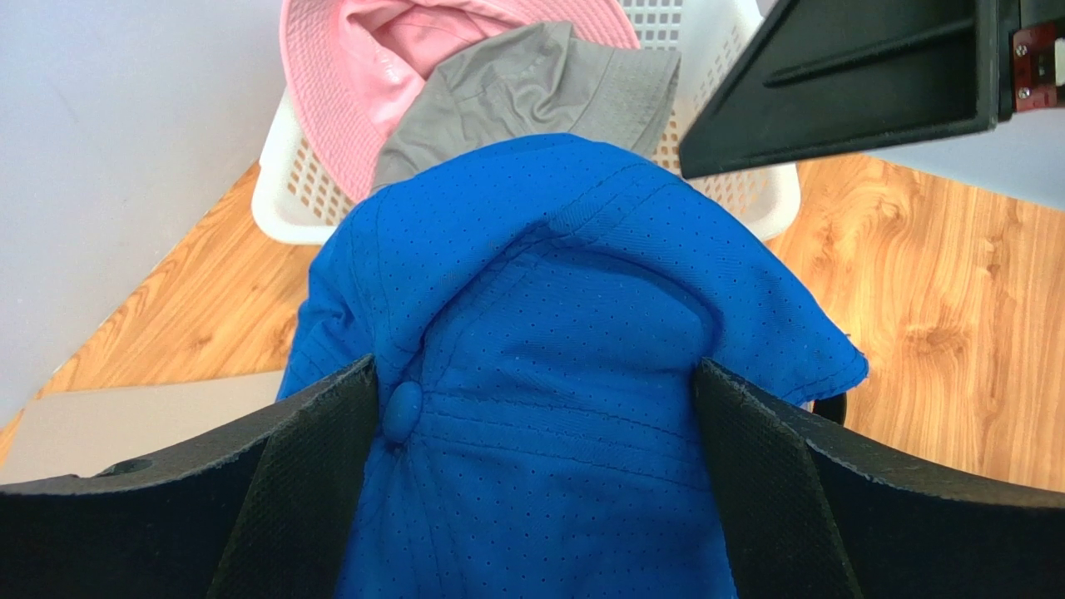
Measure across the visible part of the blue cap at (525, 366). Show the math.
Physical size ≈ 15.6 cm
Opposite edges: (288, 366), (867, 366)
Size in pixels = 867 − 288 = 579 px
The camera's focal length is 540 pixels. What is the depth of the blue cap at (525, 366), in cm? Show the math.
Distance = focal length × physical size / size in pixels = 540 × 15.6 / 579 = 14.5 cm
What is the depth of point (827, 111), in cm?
14.9
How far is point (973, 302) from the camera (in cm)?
39.9
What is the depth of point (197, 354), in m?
0.42
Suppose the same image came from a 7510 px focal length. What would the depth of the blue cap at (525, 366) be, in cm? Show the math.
Distance = focal length × physical size / size in pixels = 7510 × 15.6 / 579 = 202.3 cm
